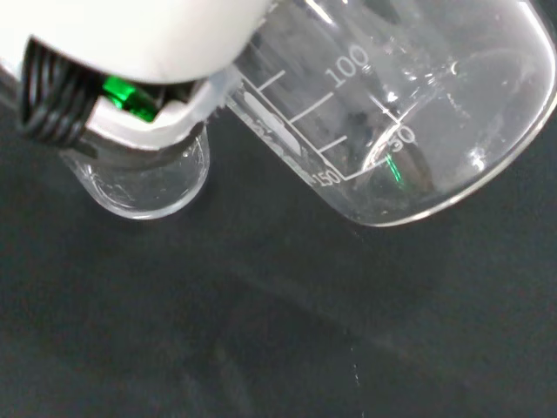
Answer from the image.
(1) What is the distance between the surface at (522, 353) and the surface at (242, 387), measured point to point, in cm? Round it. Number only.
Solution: 14
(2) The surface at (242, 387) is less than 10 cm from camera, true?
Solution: no
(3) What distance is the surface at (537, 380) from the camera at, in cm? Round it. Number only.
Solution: 26
